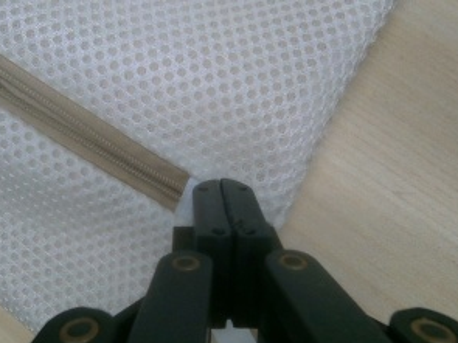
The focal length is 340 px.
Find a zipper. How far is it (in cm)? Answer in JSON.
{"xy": [39, 106], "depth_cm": 10.5}
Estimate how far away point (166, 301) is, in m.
0.056
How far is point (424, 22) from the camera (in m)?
0.110
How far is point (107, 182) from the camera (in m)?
0.097
